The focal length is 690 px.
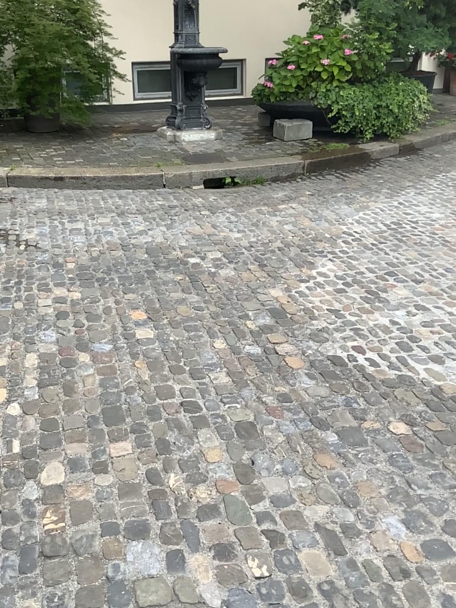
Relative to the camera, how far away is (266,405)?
297cm

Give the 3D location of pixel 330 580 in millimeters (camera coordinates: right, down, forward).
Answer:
(307, 824, 2038)

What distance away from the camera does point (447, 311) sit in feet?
13.0

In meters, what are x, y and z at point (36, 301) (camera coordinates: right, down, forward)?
(-1.11, -0.01, 3.95)

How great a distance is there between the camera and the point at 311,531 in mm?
2233

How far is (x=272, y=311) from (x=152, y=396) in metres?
1.13

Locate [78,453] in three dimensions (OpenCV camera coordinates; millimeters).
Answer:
(-573, 574, 2595)

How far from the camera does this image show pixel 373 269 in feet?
15.1

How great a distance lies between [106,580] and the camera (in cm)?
200

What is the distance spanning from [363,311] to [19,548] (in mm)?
2439

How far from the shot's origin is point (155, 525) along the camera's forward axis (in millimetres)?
2236

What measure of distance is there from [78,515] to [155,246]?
9.59 feet

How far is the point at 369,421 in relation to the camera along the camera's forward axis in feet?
9.42

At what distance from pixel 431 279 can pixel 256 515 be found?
2610mm

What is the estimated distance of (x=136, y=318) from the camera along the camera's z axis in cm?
379

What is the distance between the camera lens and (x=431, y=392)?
10.2ft
